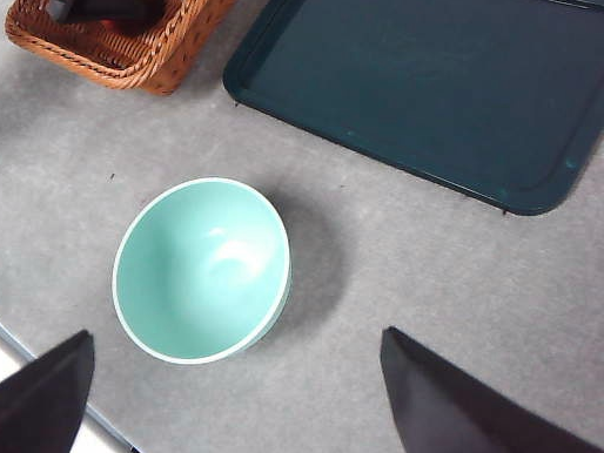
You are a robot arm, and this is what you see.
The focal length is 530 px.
Q: Across and up/down, how far is the basket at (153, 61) from where the TCP is pointing?
A: Left by 6.4 cm; up by 3.8 cm.
Q: Is the dark green tray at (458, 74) left or right of the robot hand?
A: Right.
Q: How far away from the fingertips is the teal bowl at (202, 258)?
A: 26.5 cm.
Q: fingertips to the basket, forward component along the gripper's axis only?
A: 31.3 cm.
Q: Need depth of the dark green tray from the camera.
A: 36.9 cm.
